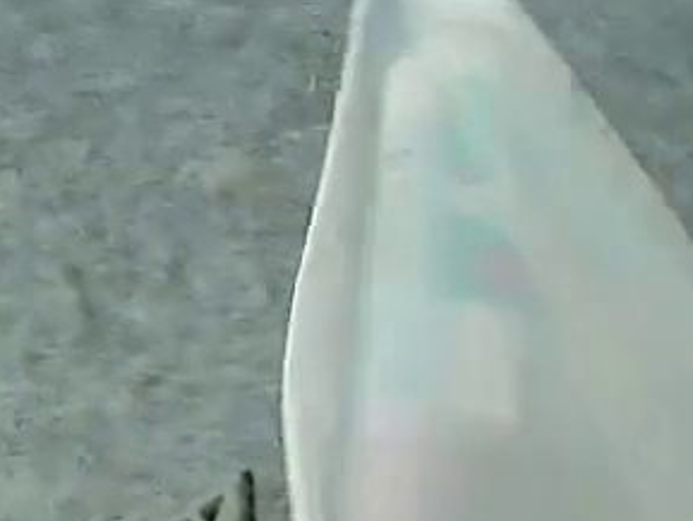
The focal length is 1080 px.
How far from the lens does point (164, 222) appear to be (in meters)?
0.309

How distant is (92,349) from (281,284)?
0.054 metres

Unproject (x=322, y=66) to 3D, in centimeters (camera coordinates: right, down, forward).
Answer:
(-0.7, -5.7, 33.0)

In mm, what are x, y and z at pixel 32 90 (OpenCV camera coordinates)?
(-93, -50, 330)

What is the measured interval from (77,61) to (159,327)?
0.301 ft

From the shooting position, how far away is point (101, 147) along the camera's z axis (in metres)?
0.321

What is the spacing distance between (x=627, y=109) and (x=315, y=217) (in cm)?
9.7

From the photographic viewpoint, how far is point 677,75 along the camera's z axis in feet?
1.064

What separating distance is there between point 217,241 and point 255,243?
11 millimetres

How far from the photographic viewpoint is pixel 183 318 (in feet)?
0.969

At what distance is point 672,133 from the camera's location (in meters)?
0.316

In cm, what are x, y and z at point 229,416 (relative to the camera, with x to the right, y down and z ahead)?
(-3.1, 4.1, 28.2)

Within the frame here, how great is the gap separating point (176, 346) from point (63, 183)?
0.202ft

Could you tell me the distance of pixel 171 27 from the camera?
339 millimetres

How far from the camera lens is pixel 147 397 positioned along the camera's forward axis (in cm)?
28.5

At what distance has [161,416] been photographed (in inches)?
11.13

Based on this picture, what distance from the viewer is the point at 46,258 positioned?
305mm
